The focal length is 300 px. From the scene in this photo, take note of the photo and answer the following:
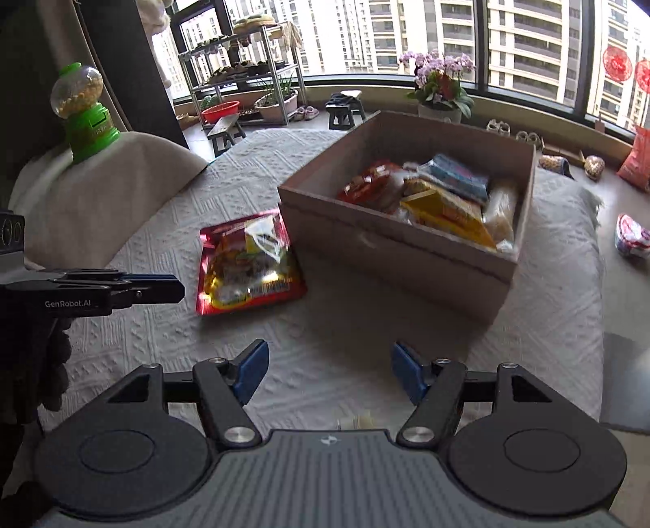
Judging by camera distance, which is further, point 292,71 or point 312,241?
point 292,71

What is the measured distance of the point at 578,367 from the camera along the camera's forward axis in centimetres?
16.8

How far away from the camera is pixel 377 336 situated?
222 millimetres

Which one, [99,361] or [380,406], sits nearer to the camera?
[380,406]

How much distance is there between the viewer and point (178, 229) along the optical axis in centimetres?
35.9

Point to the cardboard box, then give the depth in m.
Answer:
[400,252], 0.215 m

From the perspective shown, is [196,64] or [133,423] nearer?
[133,423]

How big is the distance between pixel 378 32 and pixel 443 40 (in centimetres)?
45.2

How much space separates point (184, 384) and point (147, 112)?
3.400 feet

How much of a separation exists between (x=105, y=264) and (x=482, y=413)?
0.455 metres

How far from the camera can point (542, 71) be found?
47.55 inches

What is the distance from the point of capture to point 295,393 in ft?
0.665

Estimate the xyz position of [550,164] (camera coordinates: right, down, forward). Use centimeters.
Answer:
(111.1, -55.5, 115.6)

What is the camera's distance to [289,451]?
0.052 meters

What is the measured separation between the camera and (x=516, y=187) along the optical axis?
0.280 meters

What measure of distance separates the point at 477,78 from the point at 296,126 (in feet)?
4.174

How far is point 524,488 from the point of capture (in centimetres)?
3.5

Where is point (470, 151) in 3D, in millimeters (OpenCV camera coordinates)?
(161, -141, 300)

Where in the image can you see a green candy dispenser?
(83, 114)
